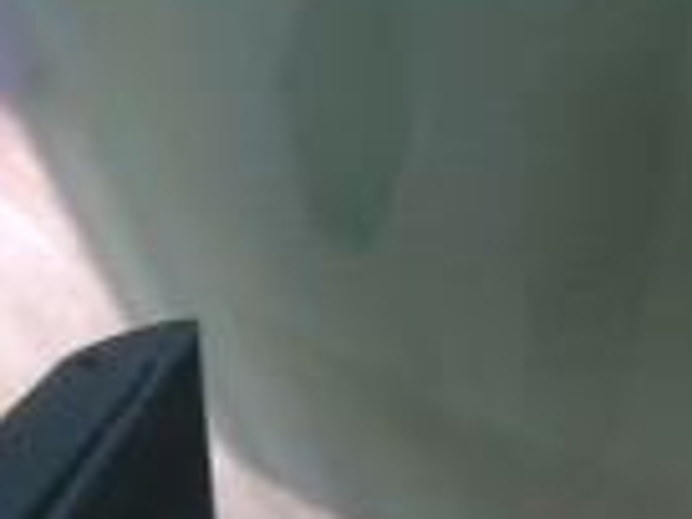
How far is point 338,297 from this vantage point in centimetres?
10.5

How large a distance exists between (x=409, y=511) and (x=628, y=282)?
1.93 inches

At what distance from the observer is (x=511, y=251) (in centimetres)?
9.3

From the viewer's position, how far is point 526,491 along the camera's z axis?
119mm

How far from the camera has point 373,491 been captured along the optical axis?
130 mm

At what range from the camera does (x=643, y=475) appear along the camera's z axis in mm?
113

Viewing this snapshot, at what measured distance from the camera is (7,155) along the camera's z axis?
19.8 centimetres

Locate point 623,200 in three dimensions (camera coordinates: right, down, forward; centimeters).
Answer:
(2.2, -0.5, 8.6)

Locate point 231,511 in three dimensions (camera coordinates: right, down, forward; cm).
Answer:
(-1.4, 3.2, 14.4)

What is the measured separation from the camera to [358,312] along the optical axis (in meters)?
0.105

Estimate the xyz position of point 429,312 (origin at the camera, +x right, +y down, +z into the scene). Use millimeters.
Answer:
(8, 5, 101)

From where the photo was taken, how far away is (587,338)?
0.099 m

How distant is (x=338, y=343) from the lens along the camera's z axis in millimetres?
107
